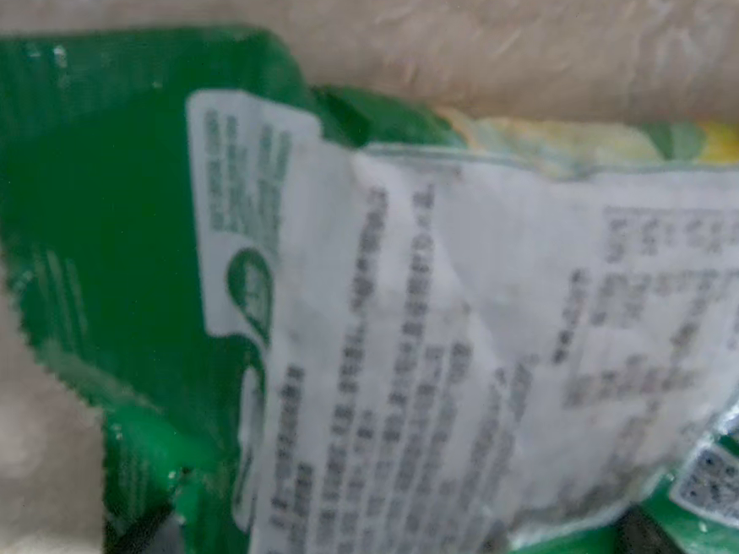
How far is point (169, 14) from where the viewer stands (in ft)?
0.210

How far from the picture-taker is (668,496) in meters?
0.087

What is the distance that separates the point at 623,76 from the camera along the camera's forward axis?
7.6 centimetres

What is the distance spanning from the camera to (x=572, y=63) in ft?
0.244

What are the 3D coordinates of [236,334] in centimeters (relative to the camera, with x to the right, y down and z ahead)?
(-1.6, 0.6, 6.9)

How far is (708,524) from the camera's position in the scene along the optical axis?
0.086m

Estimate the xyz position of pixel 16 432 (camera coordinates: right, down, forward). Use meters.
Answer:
(-0.051, 0.021, 0.088)

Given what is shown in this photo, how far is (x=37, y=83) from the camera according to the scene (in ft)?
0.208

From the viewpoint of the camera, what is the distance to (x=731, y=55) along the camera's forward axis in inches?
3.04

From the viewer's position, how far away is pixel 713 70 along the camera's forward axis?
0.256 feet

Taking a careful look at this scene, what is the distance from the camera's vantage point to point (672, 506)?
87 mm

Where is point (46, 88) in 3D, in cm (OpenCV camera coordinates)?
(-3.6, -2.0, 6.3)
